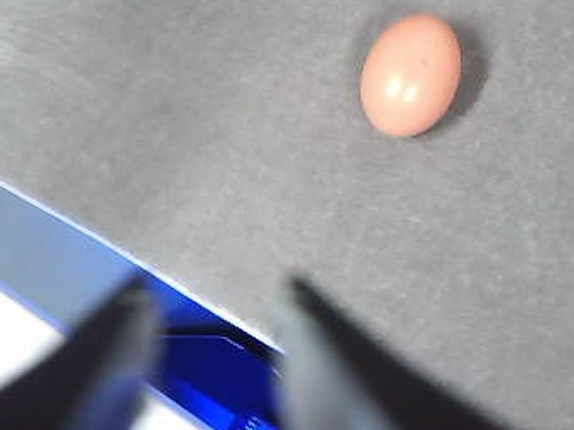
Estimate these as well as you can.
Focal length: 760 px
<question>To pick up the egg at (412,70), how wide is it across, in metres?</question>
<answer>around 0.043 m</answer>
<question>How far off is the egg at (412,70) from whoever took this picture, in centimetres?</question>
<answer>around 34.2 cm</answer>
